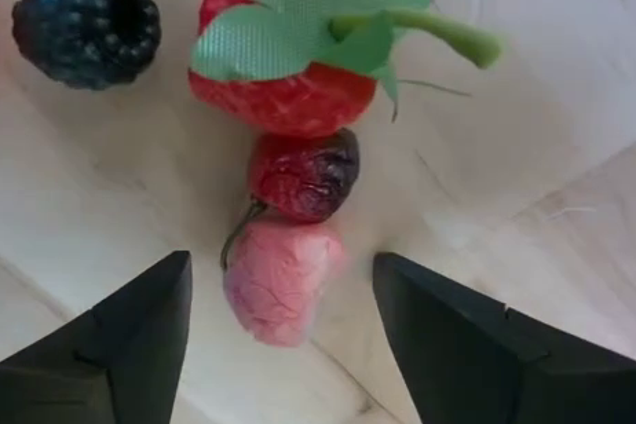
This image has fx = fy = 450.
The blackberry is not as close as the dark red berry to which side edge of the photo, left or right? right
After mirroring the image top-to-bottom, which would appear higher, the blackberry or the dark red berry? the dark red berry
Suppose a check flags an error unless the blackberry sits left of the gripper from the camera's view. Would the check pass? yes
